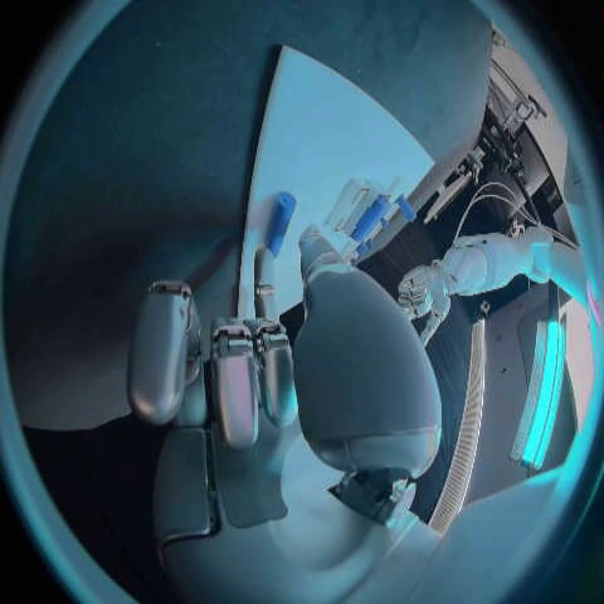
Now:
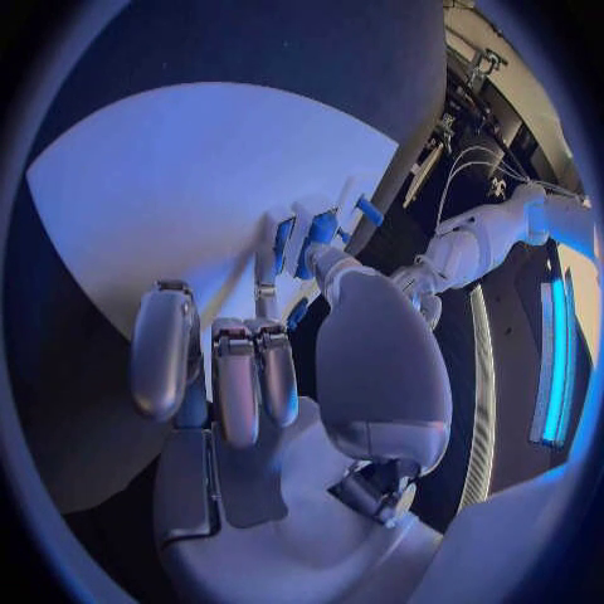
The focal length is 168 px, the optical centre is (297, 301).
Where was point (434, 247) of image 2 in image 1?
[450, 255]
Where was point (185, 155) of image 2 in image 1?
[345, 118]
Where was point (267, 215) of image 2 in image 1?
[354, 178]
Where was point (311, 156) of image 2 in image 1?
[386, 152]
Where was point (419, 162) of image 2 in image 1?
[446, 184]
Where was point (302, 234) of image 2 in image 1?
[368, 202]
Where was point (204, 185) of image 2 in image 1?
[342, 140]
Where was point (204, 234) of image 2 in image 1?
[326, 169]
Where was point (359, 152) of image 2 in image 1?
[409, 160]
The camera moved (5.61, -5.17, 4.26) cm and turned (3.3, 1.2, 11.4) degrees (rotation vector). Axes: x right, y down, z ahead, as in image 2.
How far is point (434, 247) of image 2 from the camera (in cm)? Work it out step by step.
In image 1: (450, 255)
Lens distortion: too large to triangulate
Estimated depth ~ 29.5 cm
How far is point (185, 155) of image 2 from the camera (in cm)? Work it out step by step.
In image 1: (345, 118)
Lens distortion: too large to triangulate
Estimated depth ~ 4.9 cm
